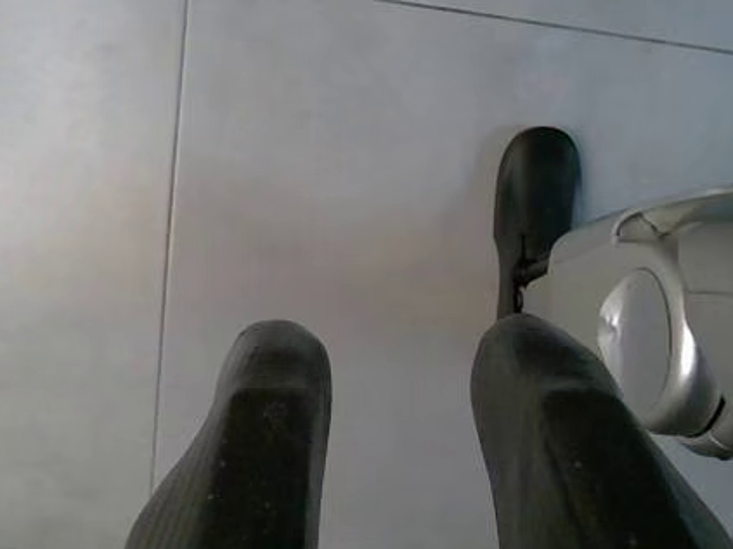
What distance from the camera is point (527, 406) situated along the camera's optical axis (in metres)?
0.076

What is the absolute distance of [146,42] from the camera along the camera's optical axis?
0.586 m

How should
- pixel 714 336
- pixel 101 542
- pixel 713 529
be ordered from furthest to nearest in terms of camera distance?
pixel 101 542 → pixel 714 336 → pixel 713 529

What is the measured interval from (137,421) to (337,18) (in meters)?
0.414

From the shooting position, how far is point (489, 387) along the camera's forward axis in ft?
0.303

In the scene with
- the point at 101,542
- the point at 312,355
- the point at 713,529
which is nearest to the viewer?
the point at 713,529

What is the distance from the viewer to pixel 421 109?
0.595 meters

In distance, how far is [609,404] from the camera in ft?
0.243

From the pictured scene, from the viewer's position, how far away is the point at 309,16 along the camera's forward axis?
57.9 cm

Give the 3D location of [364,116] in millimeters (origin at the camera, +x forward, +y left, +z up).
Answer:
(598, 1, 133)

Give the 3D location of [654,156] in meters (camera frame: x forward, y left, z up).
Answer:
(0.601, -0.244, 0.099)

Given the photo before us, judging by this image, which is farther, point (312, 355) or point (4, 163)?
point (4, 163)

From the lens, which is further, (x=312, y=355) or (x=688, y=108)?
(x=688, y=108)

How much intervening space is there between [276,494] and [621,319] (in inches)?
9.76

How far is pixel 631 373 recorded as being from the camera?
277 millimetres

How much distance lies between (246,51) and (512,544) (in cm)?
56.4

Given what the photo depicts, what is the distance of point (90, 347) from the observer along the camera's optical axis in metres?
0.652

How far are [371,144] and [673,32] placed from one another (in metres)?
0.260

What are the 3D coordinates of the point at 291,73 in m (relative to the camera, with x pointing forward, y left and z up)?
(0.591, 0.062, 0.167)

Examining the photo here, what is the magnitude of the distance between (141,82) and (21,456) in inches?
15.20

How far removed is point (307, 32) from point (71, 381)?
1.281 feet

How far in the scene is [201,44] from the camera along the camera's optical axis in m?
0.587

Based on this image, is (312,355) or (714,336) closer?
(312,355)
